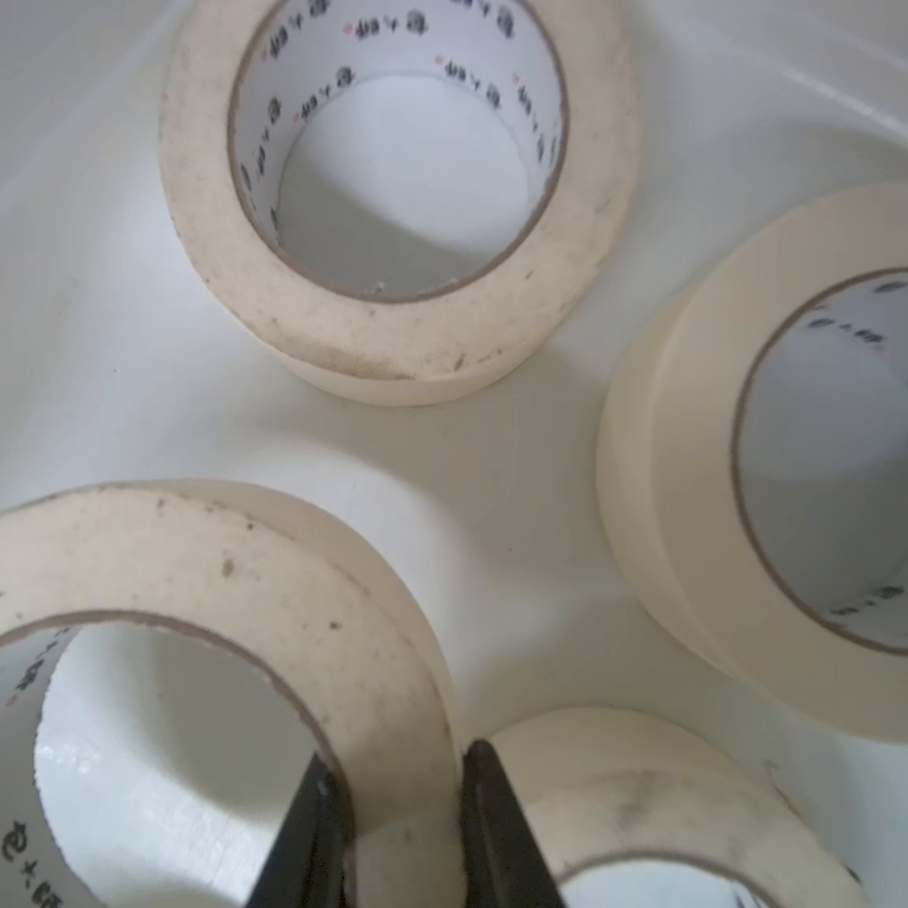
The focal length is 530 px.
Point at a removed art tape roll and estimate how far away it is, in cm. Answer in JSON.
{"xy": [264, 61], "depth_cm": 13.3}
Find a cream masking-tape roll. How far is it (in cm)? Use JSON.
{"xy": [627, 790], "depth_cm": 11.6}
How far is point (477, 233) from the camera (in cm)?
15.8
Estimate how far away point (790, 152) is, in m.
0.154
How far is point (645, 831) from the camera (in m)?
0.116
